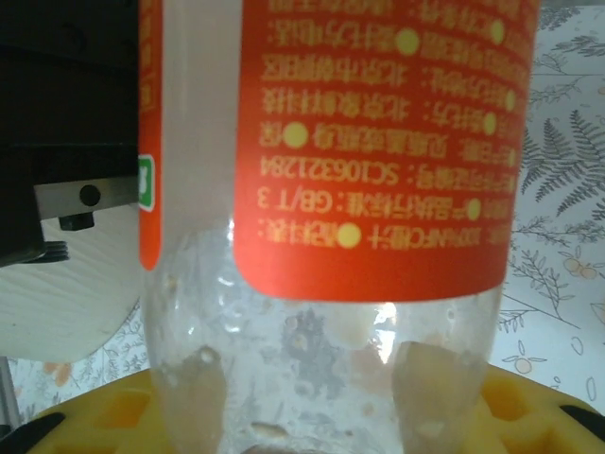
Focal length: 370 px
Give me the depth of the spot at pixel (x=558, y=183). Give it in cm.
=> 28.1
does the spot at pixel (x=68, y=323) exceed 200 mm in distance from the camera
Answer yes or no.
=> Yes.
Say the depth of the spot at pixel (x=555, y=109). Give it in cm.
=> 31.3
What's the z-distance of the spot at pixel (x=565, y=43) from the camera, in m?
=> 0.341
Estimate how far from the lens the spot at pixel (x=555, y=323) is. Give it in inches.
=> 9.3
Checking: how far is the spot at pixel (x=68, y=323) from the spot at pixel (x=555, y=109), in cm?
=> 52.4
